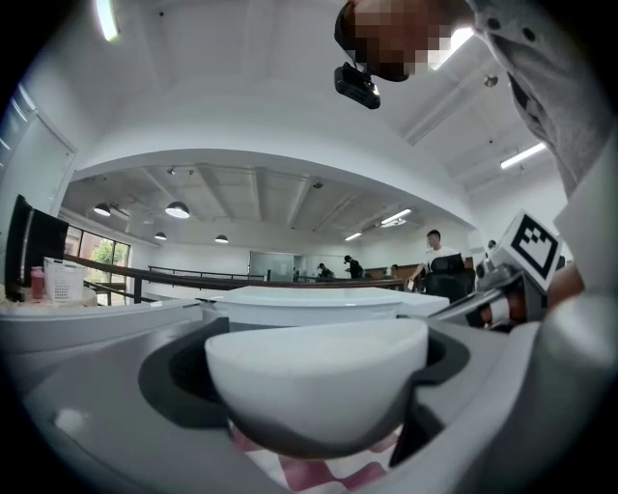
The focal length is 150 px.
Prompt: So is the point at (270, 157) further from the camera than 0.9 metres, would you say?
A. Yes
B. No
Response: A

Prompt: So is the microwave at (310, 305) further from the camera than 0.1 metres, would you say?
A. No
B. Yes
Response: B

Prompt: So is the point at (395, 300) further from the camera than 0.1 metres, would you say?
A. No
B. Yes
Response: B

